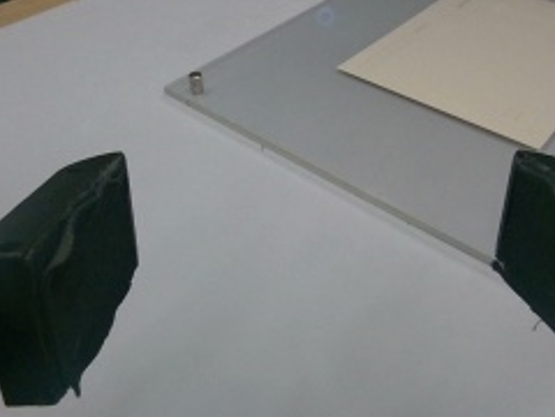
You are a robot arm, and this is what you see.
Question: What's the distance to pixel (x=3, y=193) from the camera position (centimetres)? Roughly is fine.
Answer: 25 cm.

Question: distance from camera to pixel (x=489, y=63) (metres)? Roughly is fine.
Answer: 0.32 m.

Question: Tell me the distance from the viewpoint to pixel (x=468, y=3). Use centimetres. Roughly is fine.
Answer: 39 cm.

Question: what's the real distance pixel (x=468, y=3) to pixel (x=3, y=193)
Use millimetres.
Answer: 354 mm.

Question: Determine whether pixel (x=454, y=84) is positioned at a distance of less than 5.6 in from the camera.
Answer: No.

